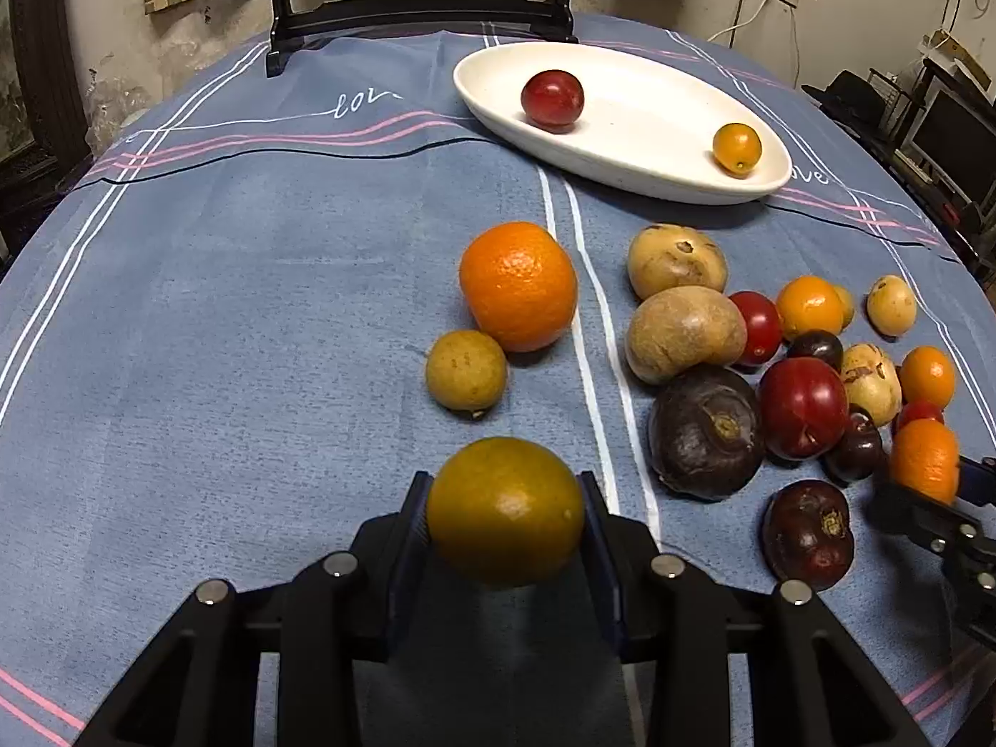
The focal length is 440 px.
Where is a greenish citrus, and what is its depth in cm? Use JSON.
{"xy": [506, 510], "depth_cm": 8.9}
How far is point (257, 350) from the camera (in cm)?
15.3
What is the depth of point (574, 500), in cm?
9.6
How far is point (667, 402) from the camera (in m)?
0.137
